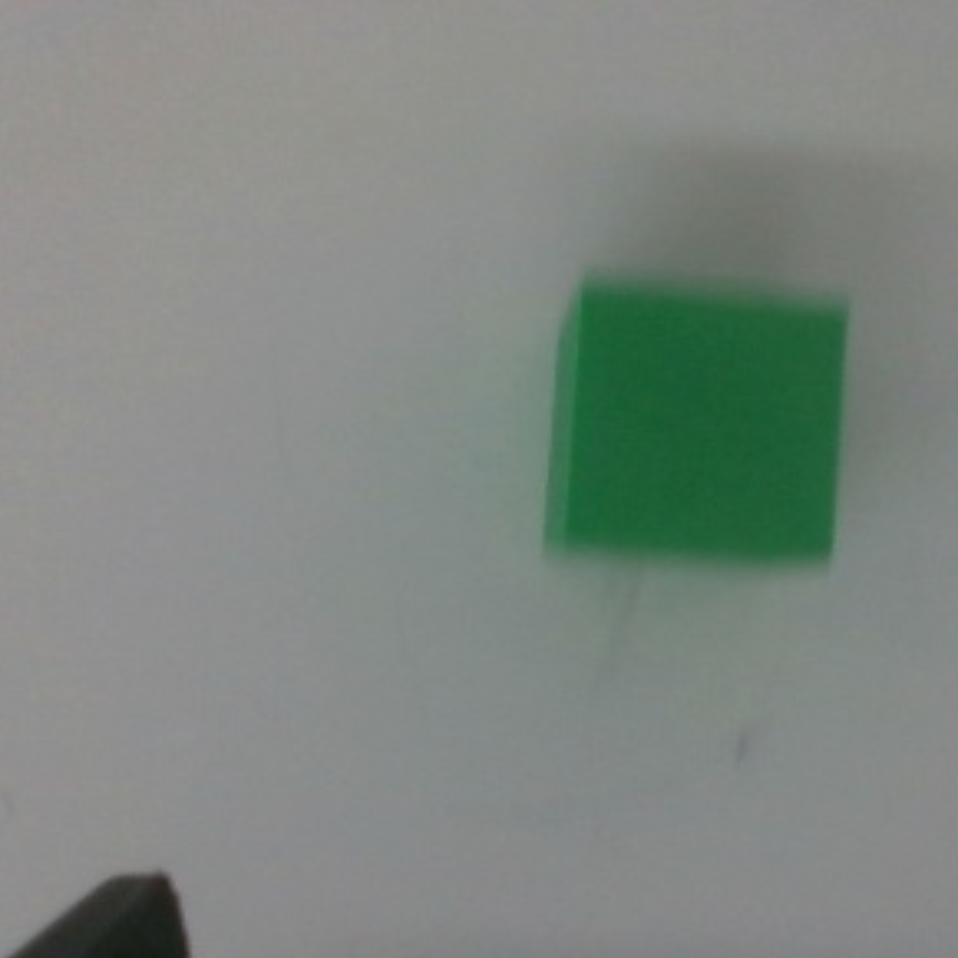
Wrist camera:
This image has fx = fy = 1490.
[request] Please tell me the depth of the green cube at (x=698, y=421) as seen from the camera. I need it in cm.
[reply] 26.7 cm
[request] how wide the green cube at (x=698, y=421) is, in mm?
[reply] 52 mm
